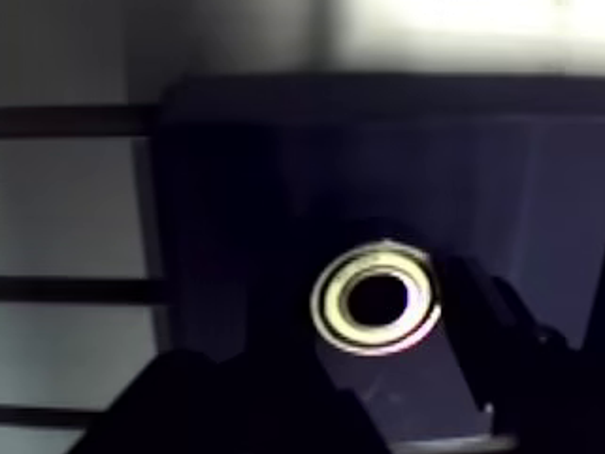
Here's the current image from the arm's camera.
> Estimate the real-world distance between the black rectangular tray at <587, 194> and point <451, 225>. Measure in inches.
1.5 in
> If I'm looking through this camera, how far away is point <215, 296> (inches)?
7.4 in
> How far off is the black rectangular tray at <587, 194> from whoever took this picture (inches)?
7.2 in
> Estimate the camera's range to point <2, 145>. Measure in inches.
6.8 in
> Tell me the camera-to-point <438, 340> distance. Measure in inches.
7.9 in
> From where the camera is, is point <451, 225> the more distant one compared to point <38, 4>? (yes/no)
yes
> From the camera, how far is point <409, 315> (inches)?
7.2 in
